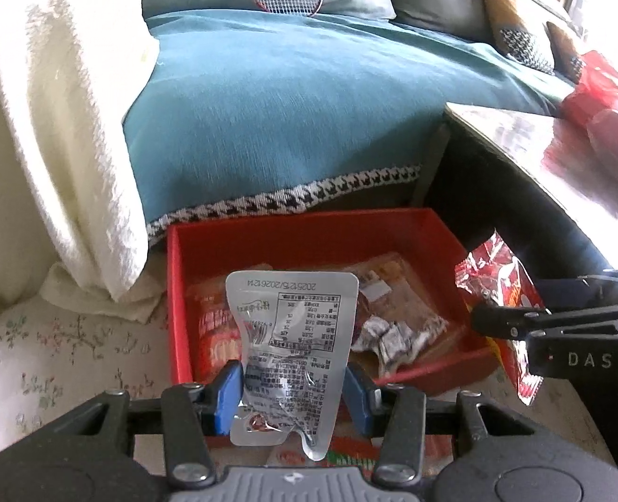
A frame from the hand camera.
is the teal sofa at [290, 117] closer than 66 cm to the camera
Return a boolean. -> true
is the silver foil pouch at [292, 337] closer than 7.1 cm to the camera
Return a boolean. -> false
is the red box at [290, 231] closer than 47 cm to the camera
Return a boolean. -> true
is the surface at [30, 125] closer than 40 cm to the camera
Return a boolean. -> true
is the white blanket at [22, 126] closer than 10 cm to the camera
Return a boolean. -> false
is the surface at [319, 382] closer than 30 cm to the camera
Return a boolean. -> true
